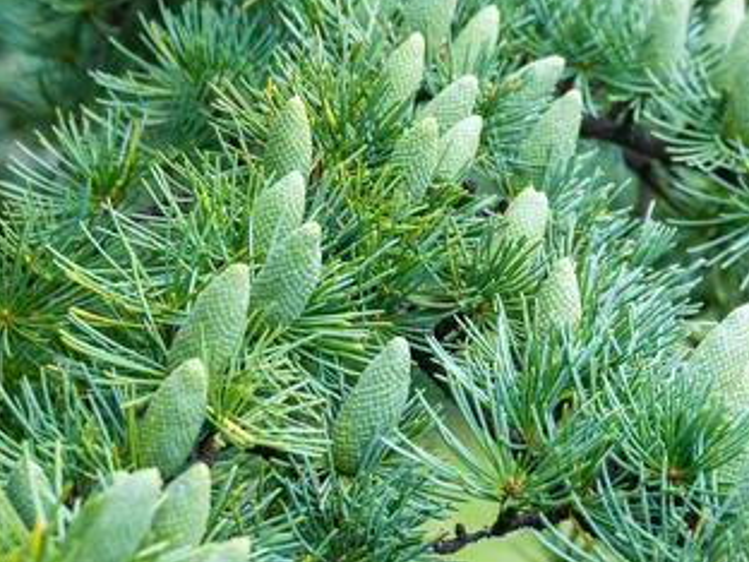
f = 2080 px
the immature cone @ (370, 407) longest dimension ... 5.3 centimeters
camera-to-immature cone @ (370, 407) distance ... 75.4 centimeters
